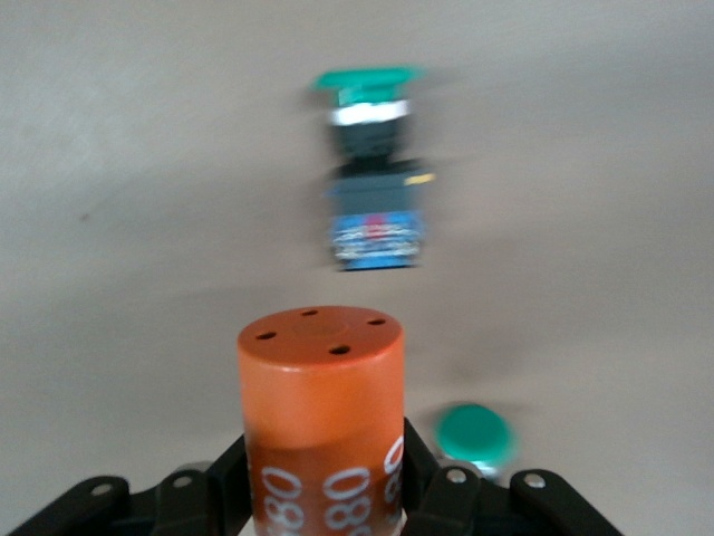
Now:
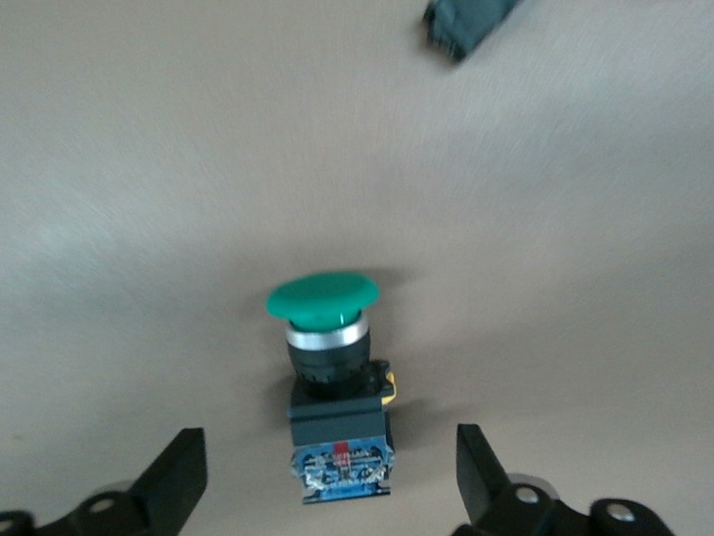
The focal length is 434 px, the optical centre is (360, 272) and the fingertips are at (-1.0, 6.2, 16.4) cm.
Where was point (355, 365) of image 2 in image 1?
[394, 142]
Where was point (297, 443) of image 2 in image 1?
[335, 214]
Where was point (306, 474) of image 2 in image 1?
[342, 243]
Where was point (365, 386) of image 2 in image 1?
[404, 165]
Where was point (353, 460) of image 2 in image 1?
[386, 232]
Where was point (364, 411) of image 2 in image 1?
[400, 187]
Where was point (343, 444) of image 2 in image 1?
[378, 216]
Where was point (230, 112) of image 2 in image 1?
out of view
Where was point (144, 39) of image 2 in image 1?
out of view
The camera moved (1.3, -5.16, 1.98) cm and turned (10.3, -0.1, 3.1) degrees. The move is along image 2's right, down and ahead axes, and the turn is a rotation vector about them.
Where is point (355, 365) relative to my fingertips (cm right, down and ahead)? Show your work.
Same point in image 1: (394, 142)
Lens distortion: small
Without the rotation = (394, 142) rotated by (-10.3, 0.1, -3.1) degrees = (389, 222)
Parallax in y = 222 - 365 = -143 px
Pixels from centre = 222 - 272 = -50 px
Depth = (focal length * move down - pixels from centre * move ahead) / parallax = (434 * (-5.16) - (-50) * 1.98) / (-143) = (-2239.44 - (-99)) / (-143) = -2140.44 / (-143) = 15.0 cm
Right of the camera = (x - centre x) * depth / focal length = (355 - 360) * 15.0 / 434 = -0.2 cm
Down from the camera = (y - centre y) * depth / focal length = (365 - 272) * 15.0 / 434 = 3.2 cm
Offset = (right, down, depth) - fingertips = (-0.2, 3.2, 15.0) - (-1.0, 6.2, 16.4) = (0.8, -3.0, -1.4) cm
Would the fingertips close on that exact spot? no
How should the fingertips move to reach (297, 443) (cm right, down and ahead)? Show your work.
Same point in image 1: (335, 214)
Lens distortion: small
Without the rotation = (335, 214) rotated by (-10.3, 0.1, -3.1) degrees = (335, 294)
Parallax in y = 294 - 443 = -149 px
Pixels from centre = 294 - 272 = 22 px
Depth = (focal length * move down - pixels from centre * move ahead) / parallax = (434 * (-5.16) - 22 * 1.98) / (-149) = (-2239.44 - 43.56) / (-149) = -2283 / (-149) = 15.3 cm
Right of the camera = (x - centre x) * depth / focal length = (297 - 360) * 15.3 / 434 = -2.2 cm
Down from the camera = (y - centre y) * depth / focal length = (443 - 272) * 15.3 / 434 = 6.0 cm
Offset = (right, down, depth) - fingertips = (-2.2, 6.0, 15.3) - (-1.0, 6.2, 16.4) = (-1.2, -0.2, -1.1) cm
Would the fingertips close on that exact spot? yes
